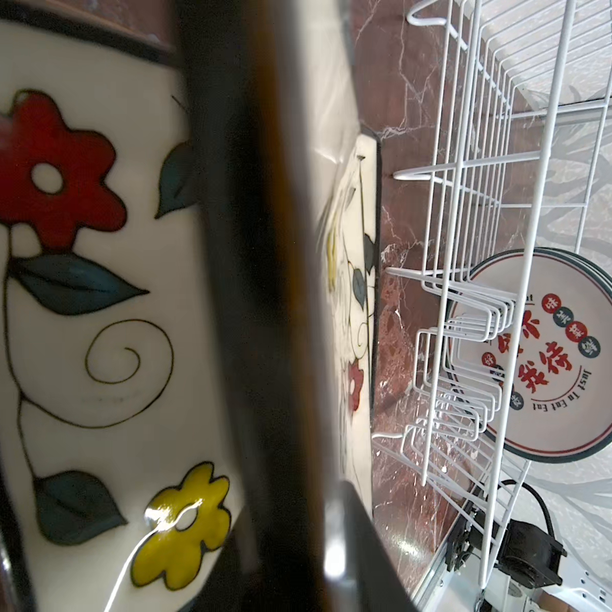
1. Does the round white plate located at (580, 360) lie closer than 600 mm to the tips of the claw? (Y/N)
Y
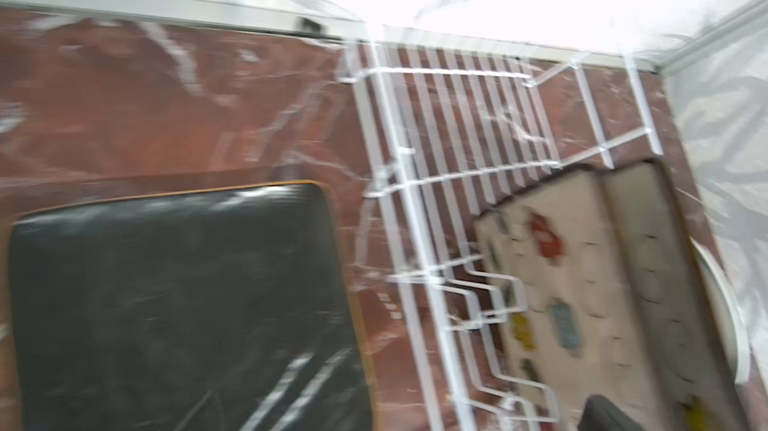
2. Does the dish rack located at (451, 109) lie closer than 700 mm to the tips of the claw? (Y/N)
Y
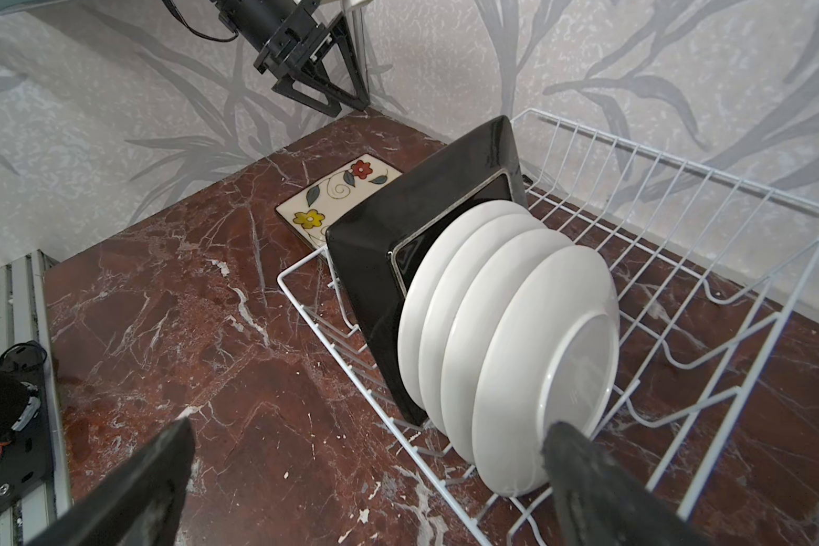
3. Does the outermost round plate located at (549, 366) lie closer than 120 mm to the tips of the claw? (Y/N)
N
